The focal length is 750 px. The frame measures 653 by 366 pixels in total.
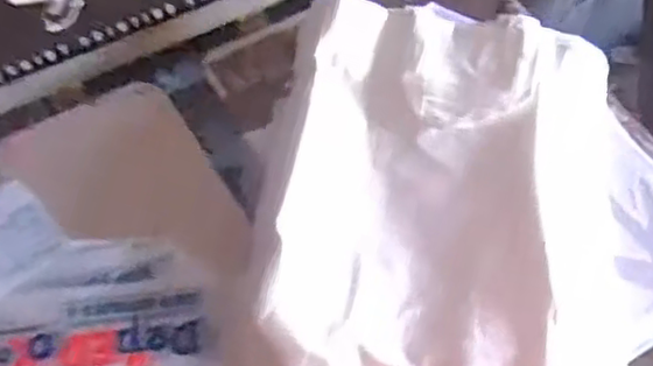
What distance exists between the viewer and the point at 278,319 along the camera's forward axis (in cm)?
69.9

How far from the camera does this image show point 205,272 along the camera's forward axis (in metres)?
0.743

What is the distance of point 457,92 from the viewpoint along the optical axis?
846 mm

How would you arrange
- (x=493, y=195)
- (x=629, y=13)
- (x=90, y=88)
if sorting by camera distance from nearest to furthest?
1. (x=493, y=195)
2. (x=90, y=88)
3. (x=629, y=13)

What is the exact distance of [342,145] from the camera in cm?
81.6

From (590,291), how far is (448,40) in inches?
13.37

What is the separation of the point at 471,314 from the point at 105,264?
0.361 m

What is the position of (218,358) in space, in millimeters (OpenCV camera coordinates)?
(-98, 164, 712)

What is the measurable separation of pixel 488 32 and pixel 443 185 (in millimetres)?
210

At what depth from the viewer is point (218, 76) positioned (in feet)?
3.065

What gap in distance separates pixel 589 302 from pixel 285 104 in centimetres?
41.4

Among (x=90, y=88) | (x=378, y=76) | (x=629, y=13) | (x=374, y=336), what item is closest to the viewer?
(x=374, y=336)

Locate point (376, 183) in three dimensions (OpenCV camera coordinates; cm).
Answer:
(5.4, 0.1, 79.6)

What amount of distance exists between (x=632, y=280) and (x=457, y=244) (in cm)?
18.6

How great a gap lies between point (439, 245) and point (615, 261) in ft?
0.610

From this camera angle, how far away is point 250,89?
92.2 centimetres

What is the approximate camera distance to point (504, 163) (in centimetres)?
79.3

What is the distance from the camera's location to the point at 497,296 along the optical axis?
2.357ft

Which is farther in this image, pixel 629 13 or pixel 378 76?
pixel 629 13

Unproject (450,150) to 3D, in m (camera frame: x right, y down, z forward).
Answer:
(0.137, -0.035, 0.813)

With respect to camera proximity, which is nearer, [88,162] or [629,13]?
[88,162]

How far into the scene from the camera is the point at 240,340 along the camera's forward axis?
2.316 feet
